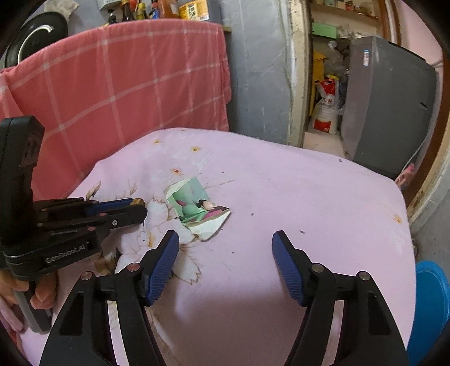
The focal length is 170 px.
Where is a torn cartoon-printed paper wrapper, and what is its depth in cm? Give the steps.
Location: (199, 214)
Edges: (181, 221), (206, 193)
Size in pixels = √((206 - 181)² + (221 - 193)²) = 38 px
Actual size ≈ 3.6 cm
Depth = focal length · actual size / size in pixels = 170 · 3.6 / 38 = 16.1 cm
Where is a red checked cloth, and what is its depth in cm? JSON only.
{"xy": [99, 89], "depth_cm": 19.1}
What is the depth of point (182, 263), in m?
0.11
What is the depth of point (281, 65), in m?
0.43
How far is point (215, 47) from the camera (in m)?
0.38
